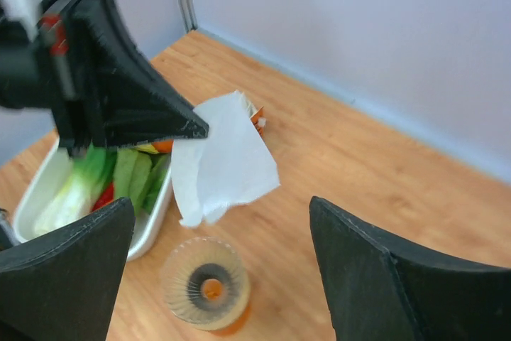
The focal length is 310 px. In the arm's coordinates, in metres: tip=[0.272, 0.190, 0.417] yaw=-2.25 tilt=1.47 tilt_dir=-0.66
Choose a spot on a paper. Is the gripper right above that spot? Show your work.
Paper: pixel (223, 166)
Going straight down, the gripper lands at: (258, 322)
Gap right in the image ≈ -0.002 m
Gap up in the image ≈ 0.061 m
Image right, in the arm's axes = (cos(yaw), sin(yaw)) = (cos(-2.25), sin(-2.25)) = (-0.628, -0.778)
Image up, in the arm's axes = (-sin(yaw), cos(yaw)) = (0.778, -0.628)
Move = gap right × image right + gap up × image up = -0.002 × (-0.628, -0.778) + 0.061 × (0.778, -0.628) = (0.049, -0.037) m
Goal = tip + move = (0.272, 0.190) + (0.049, -0.037) = (0.321, 0.153) m
Distance to move = √(0.049² + (-0.037)²) = 0.061 m
Lined up (within 0.02 m)? 0.061 ≥ 0.02, so no
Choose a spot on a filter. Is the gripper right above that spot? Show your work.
Filter: pixel (205, 275)
Going straight down, the gripper lands at: (258, 322)
Gap right in the image ≈ -0.060 m
Gap up in the image ≈ 0.040 m
Image right, in the arm's axes = (cos(yaw), sin(yaw)) = (cos(-2.25), sin(-2.25)) = (-0.628, -0.778)
Image up, in the arm's axes = (-sin(yaw), cos(yaw)) = (0.778, -0.628)
Move = gap right × image right + gap up × image up = -0.060 × (-0.628, -0.778) + 0.040 × (0.778, -0.628) = (0.069, 0.022) m
Goal = tip + move = (0.272, 0.190) + (0.069, 0.022) = (0.341, 0.212) m
Distance to move = √(0.069² + 0.022²) = 0.072 m
Lined up (within 0.02 m)? 0.072 ≥ 0.02, so no
